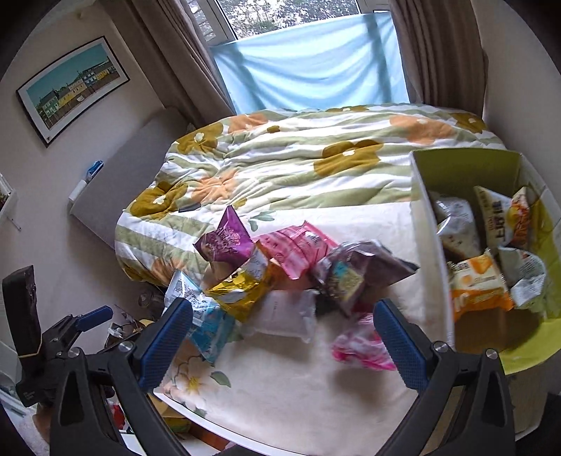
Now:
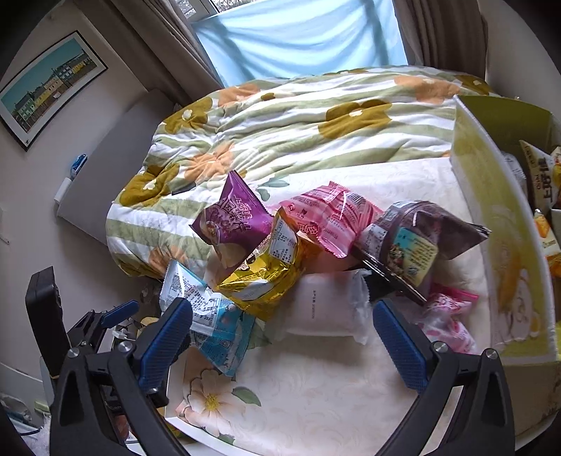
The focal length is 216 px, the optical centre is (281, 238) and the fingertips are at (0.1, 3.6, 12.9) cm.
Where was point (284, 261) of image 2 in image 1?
[256, 278]
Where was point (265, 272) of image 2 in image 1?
[243, 284]
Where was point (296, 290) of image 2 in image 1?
[265, 300]
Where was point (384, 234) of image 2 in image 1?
[329, 265]
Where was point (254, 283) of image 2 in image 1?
[233, 291]
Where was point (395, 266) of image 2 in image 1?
[333, 289]
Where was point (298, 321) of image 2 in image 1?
[263, 323]
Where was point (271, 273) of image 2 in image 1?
[247, 285]
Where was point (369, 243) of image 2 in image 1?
[320, 270]
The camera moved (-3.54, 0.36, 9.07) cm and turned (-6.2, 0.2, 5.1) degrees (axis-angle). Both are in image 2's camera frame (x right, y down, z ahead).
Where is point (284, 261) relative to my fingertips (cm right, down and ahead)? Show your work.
Match in image 1: (256, 278)
Lens distortion: small
With the camera's turn undone = (256, 278) rotated by (6.2, -0.2, -5.1) degrees = (258, 256)
Shift in x = 258 - 284 = -26 px
Pixels from centre = 258 - 281 = -23 px
Depth = (focal length * move right - pixels from centre * move ahead) / shift = (216 * (-3.54) - (-23) * 9.07) / (-26) = (-764.64 - (-208.61)) / (-26) = -556.03 / (-26) = 21.4 cm
Right of the camera = (x - centre x) * depth / focal length = (284 - 281) * 21.4 / 216 = 0.3 cm
Down from the camera = (y - centre y) * depth / focal length = (261 - 238) * 21.4 / 216 = 2.3 cm
Offset = (right, down, depth) - fingertips = (0.3, 2.3, 21.4) - (0.1, 3.6, 12.9) = (0.2, -1.3, 8.5) cm
Would the fingertips close on that exact spot? no
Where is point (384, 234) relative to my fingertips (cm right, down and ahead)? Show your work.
Match in image 1: (329, 265)
Lens distortion: too large to triangulate
Depth by eye ≈ 19.3 cm
Right of the camera ≈ 10.0 cm
Down from the camera ≈ -0.4 cm
Offset = (right, down, depth) - fingertips = (10.0, -0.4, 19.3) - (0.1, 3.6, 12.9) = (9.9, -4.0, 6.4) cm
Would the fingertips close on that exact spot? no
